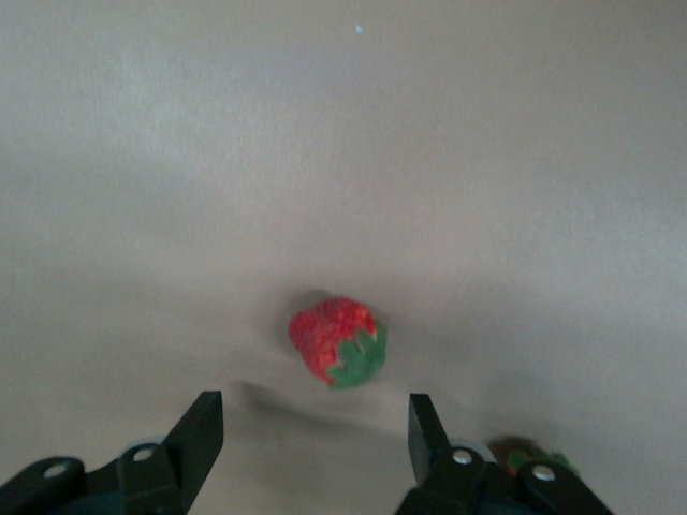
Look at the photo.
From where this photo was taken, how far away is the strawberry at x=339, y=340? 14.6 cm
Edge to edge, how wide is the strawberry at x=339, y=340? 2.9 cm
